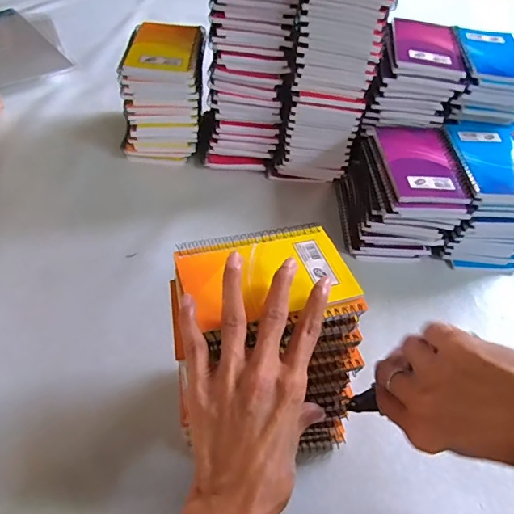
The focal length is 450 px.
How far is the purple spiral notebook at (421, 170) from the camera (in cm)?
52.8
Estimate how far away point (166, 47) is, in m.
0.577
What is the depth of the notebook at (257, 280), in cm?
35.7
